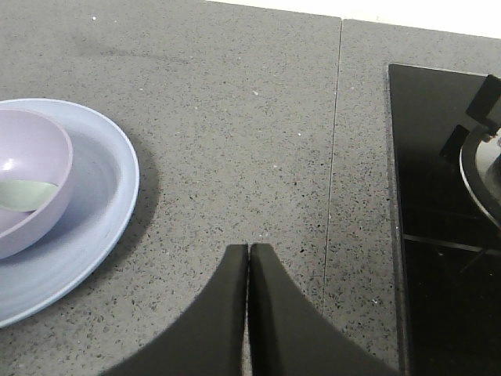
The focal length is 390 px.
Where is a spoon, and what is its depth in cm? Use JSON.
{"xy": [19, 195], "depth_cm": 31.5}
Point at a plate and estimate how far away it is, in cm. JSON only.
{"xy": [37, 276], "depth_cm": 28.6}
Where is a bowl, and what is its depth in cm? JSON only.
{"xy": [35, 144], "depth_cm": 32.9}
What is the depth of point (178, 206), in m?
0.34
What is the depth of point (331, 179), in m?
0.37
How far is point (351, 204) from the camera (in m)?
0.35
